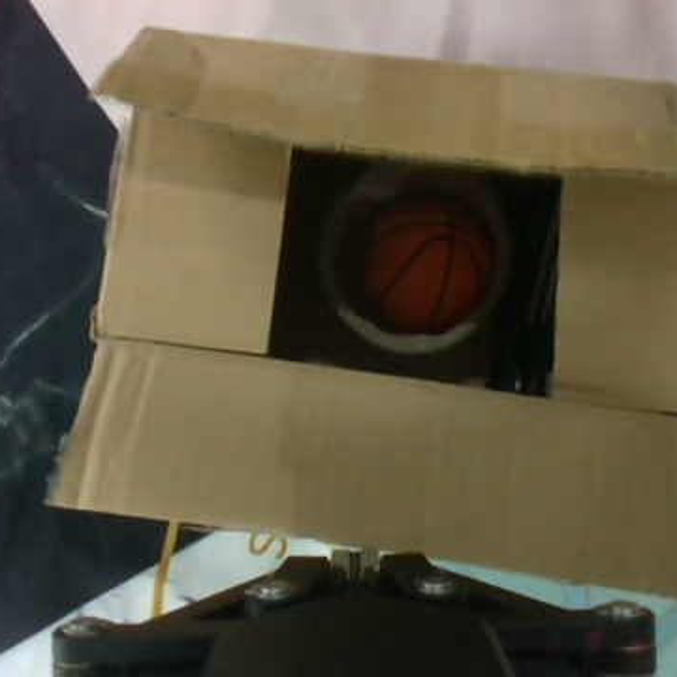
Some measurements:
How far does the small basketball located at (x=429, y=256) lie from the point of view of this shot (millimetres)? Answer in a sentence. The range from the camera to the small basketball located at (x=429, y=256) is 366mm.
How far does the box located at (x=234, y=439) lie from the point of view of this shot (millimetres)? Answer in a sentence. The range from the camera to the box located at (x=234, y=439) is 270mm.
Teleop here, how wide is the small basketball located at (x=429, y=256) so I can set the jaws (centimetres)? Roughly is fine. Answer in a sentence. The real width of the small basketball located at (x=429, y=256) is roughly 6cm.
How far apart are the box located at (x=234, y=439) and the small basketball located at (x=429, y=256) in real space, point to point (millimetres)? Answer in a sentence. Measured point to point, the box located at (x=234, y=439) and the small basketball located at (x=429, y=256) are 136mm apart.
